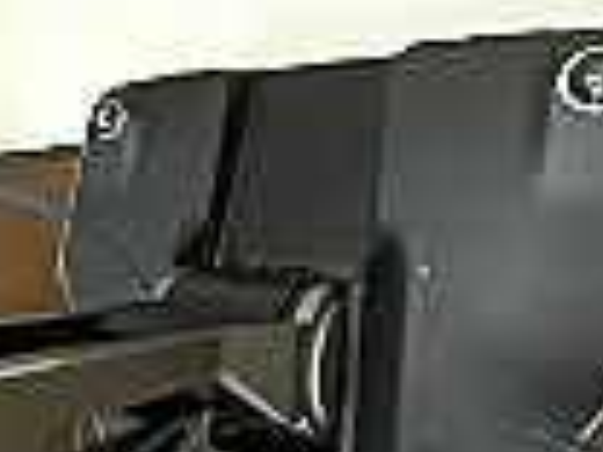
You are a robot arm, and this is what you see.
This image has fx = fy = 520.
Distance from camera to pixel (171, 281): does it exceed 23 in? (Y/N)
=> N
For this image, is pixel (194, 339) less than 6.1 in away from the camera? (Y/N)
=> N
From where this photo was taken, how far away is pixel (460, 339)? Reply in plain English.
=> Estimated at 17.1 in.
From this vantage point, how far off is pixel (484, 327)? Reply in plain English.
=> Approximately 16.9 in.
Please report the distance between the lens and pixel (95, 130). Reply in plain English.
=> Pixel (95, 130) sits about 26.2 in away.
